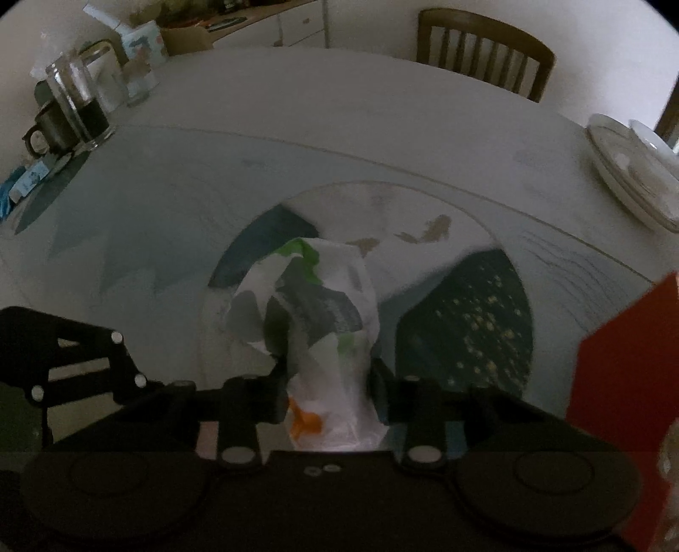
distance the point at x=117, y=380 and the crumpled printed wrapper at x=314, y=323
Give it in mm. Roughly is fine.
109
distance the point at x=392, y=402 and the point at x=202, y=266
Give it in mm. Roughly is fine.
207
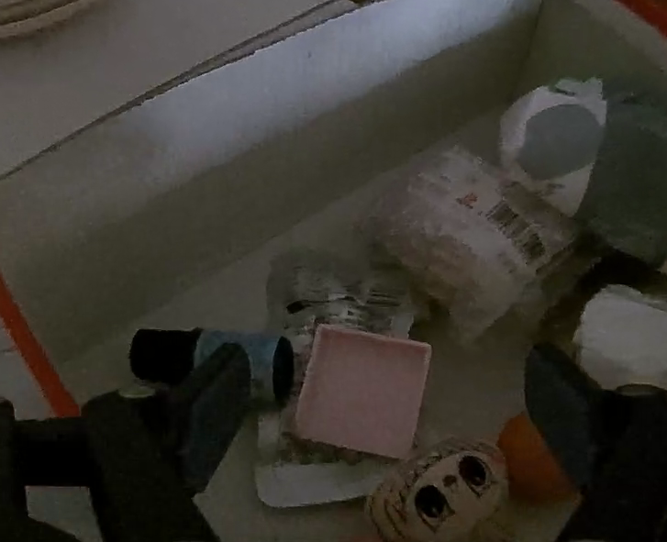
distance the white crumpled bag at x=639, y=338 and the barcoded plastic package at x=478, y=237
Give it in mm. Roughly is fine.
72
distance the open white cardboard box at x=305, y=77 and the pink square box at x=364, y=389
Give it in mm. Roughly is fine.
114
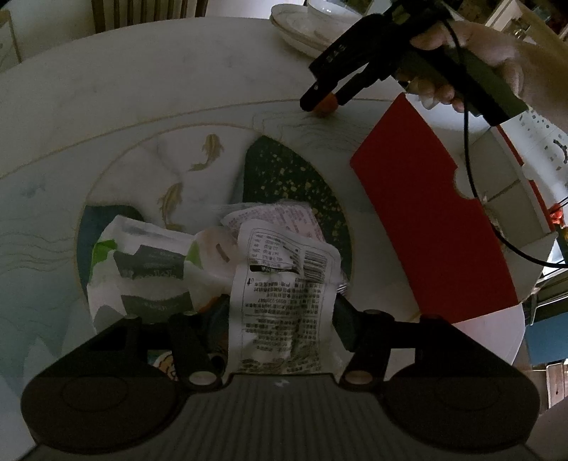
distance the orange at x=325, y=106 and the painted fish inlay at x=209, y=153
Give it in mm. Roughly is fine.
157
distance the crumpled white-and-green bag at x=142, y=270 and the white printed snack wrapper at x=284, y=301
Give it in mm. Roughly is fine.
81
